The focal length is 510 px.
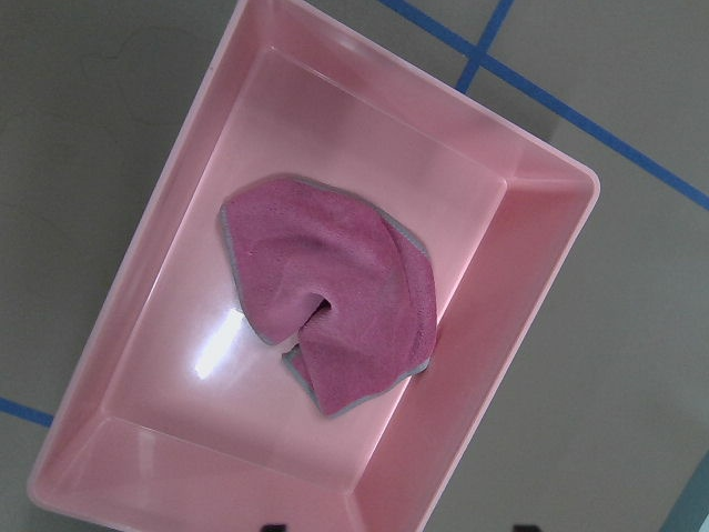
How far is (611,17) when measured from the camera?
411 millimetres

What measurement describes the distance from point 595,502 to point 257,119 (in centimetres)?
47.3

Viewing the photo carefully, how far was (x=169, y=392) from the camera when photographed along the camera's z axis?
403 millimetres

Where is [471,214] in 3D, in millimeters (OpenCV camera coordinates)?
(96, -42, 421)

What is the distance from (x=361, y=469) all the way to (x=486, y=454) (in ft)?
0.384

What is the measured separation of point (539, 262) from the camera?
0.347 m

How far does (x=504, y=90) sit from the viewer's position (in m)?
0.408

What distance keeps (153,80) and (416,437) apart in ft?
1.068

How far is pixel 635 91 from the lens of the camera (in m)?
0.427

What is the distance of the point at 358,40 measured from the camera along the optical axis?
0.935 ft

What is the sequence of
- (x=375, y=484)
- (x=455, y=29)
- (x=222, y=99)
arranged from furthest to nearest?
(x=375, y=484) → (x=455, y=29) → (x=222, y=99)

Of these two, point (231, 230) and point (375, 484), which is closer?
point (231, 230)

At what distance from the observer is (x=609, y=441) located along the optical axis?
49.0 centimetres

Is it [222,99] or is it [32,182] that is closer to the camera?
[222,99]

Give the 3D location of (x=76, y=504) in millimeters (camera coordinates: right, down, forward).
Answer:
(-169, 145, 312)

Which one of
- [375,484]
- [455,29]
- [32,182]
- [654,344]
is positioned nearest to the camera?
[32,182]

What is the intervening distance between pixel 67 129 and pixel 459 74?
29.1cm

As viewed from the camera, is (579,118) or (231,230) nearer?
(231,230)

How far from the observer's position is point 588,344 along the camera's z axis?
0.466 meters

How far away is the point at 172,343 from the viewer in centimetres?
39.6

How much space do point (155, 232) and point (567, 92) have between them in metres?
0.335

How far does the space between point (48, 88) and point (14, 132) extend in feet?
0.126

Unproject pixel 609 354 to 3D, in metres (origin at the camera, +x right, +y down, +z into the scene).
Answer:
(0.235, 0.082, 0.472)
